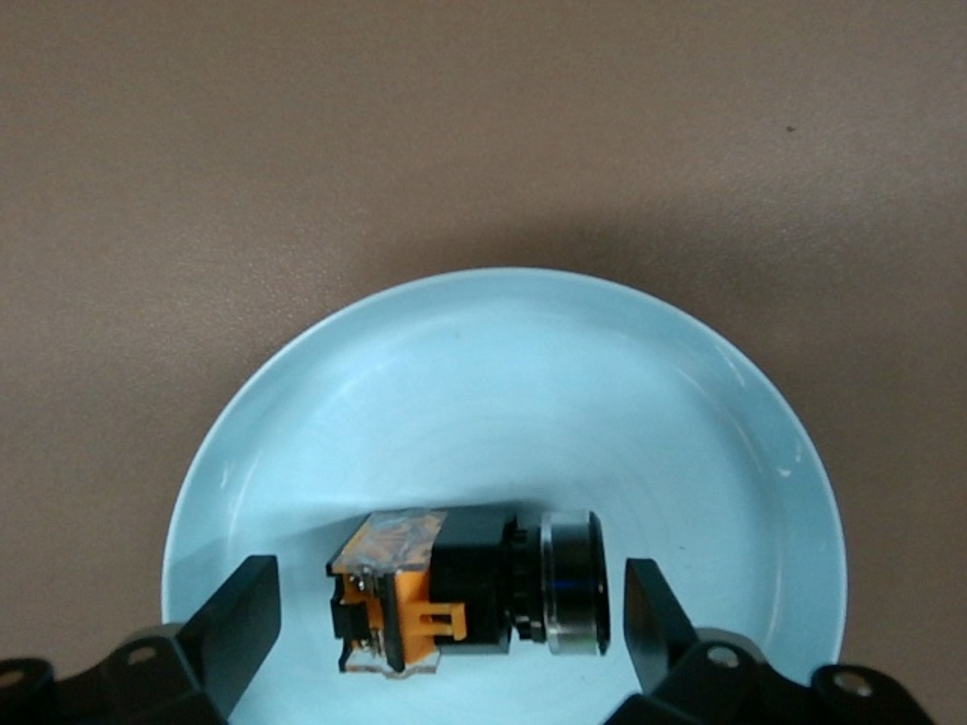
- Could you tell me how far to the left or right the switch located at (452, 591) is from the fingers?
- Right: 0.2 cm
